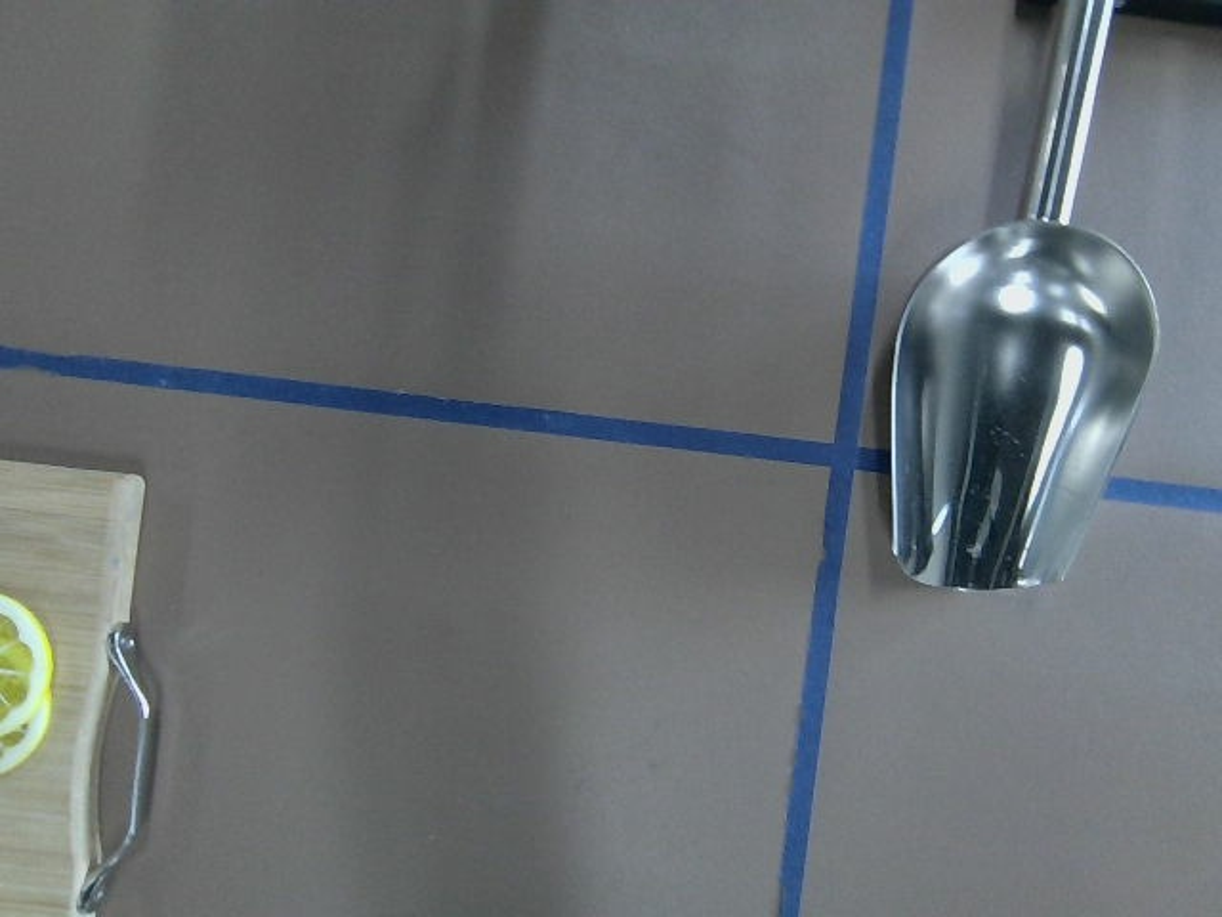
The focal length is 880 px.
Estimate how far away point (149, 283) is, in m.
0.372
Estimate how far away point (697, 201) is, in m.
0.371
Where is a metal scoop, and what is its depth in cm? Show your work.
Position in the image: (1028, 329)
Edges: (937, 264), (1156, 337)
Size in pixels = √((1156 - 937)² + (337 - 264)²) = 231 px
Actual size ≈ 8.6 cm
Depth = focal length · actual size / size in pixels = 880 · 8.6 / 231 = 32.8 cm
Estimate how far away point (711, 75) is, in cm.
37.2
